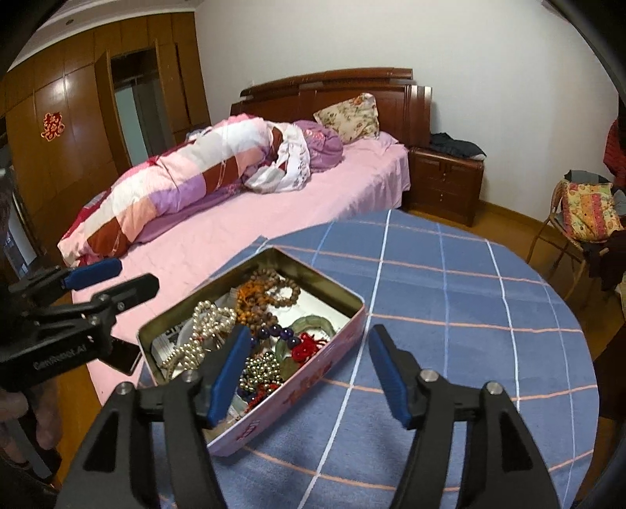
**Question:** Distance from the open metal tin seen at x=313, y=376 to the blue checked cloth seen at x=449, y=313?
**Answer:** ~6.8 in.

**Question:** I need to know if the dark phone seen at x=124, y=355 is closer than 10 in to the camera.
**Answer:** No.

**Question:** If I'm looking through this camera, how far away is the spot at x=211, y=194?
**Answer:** ~35.6 in.

